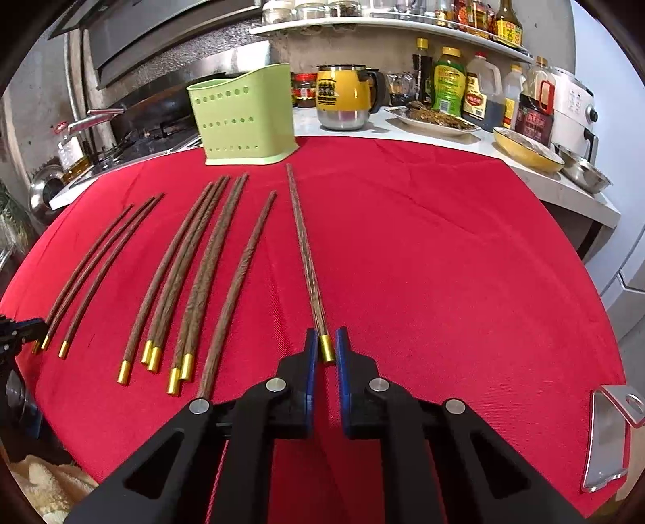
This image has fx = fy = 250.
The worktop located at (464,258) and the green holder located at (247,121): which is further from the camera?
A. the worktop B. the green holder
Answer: B.
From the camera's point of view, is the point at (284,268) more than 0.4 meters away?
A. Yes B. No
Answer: B.
